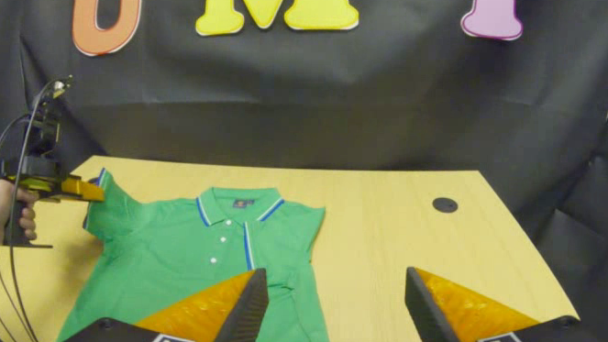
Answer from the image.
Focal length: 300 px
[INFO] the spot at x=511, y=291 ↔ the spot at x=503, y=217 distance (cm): 20.7
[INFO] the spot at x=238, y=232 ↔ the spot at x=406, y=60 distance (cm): 49.5
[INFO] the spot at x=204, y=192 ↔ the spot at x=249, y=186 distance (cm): 9.9
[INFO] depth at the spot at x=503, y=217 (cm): 48.2
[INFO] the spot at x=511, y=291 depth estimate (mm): 326
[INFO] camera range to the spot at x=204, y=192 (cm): 59.4
